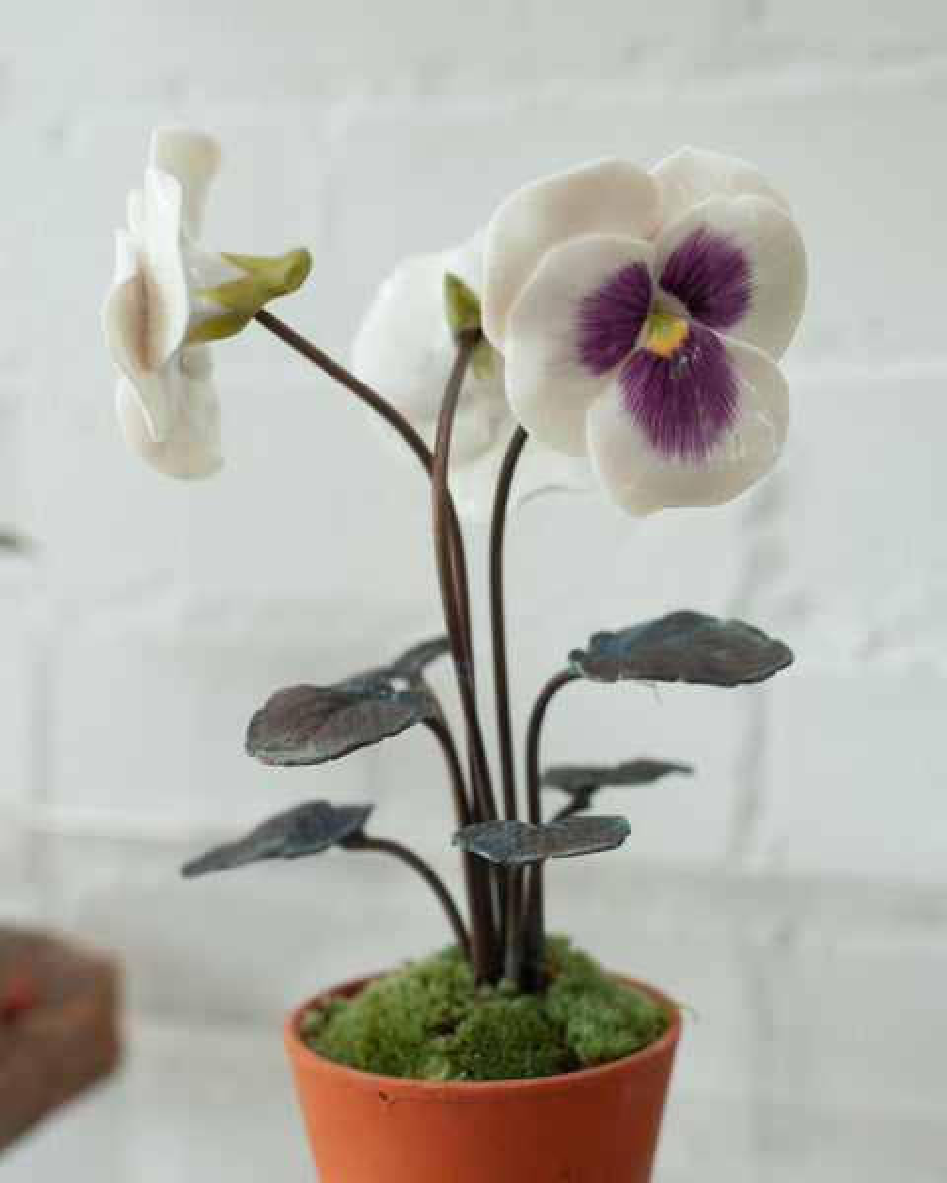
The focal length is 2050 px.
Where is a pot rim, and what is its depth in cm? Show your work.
Location: (476, 1085)
Edge pixels: (291, 1053), (669, 1049)
Span in the image = sqrt((669 - 291)^2 + (1053 - 1049)^2) = 378 px
Actual span: about 6.9 cm
Distance = focal length * actual span / span in the image = 2050 * 6.9 / 378 = 37.4 cm
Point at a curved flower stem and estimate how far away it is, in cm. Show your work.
Location: (462, 661)
Edge pixels: (462, 336), (492, 974)
Span in the image = sqrt((492 - 462)^2 + (974 - 336)^2) = 639 px
Actual span: about 12.2 cm
Distance = focal length * actual span / span in the image = 2050 * 12.2 / 639 = 39.1 cm
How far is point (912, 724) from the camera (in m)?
0.514
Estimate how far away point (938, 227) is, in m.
0.501
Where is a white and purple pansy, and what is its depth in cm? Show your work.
Location: (650, 322)
Edge pixels: (610, 160), (697, 503)
Span in the image = sqrt((697 - 610)^2 + (503 - 160)^2) = 354 px
Actual span: about 6.1 cm
Distance = focal length * actual span / span in the image = 2050 * 6.1 / 354 = 35.3 cm
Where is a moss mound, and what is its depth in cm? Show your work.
Location: (484, 1024)
Edge pixels: (302, 1032), (665, 1016)
Span in the image = sqrt((665 - 302)^2 + (1032 - 1016)^2) = 363 px
Actual span: about 6.9 cm
Distance = focal length * actual span / span in the image = 2050 * 6.9 / 363 = 39.0 cm
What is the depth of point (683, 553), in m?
0.529
